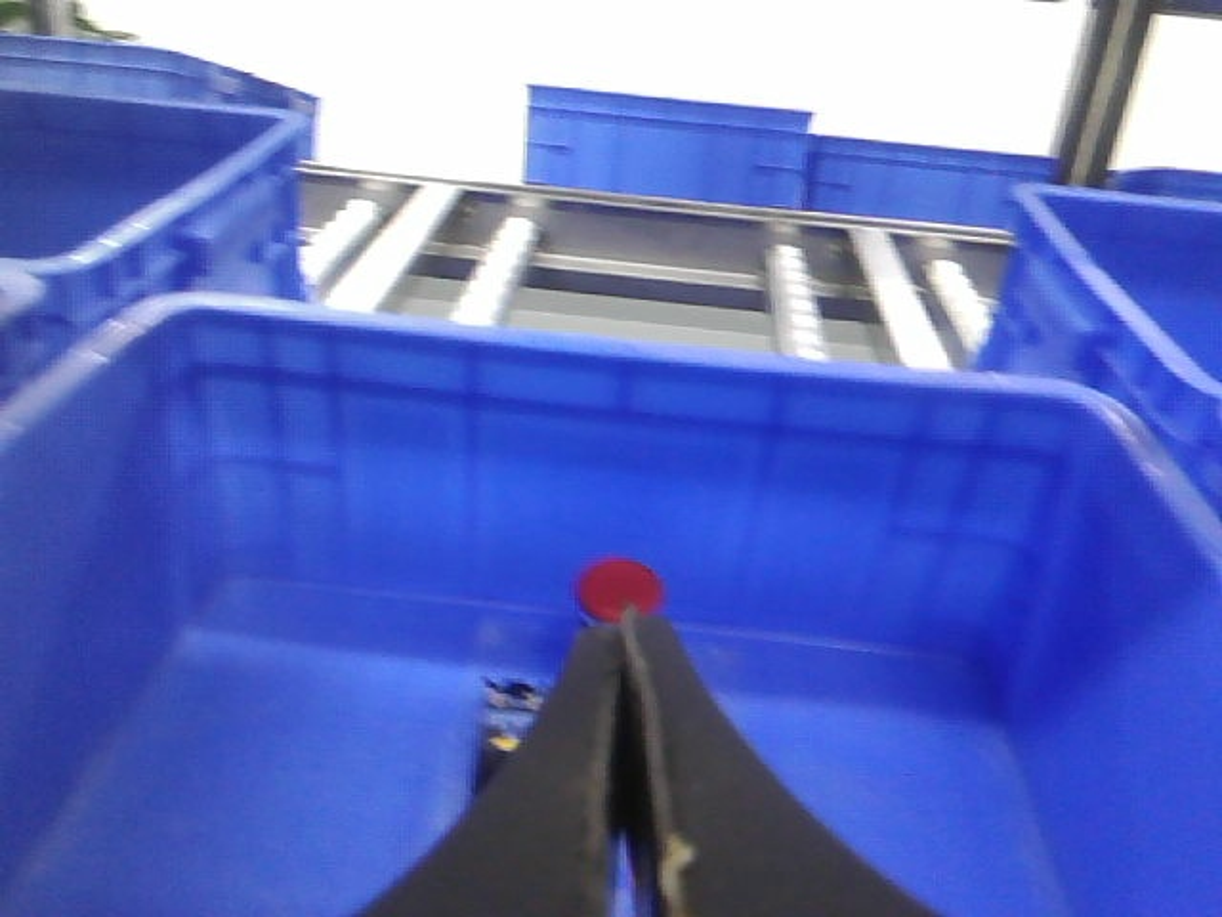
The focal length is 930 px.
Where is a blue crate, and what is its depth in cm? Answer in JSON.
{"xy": [604, 142], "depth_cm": 115.8}
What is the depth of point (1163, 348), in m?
0.44
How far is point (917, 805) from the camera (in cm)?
39.5
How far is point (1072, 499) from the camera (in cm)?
39.6
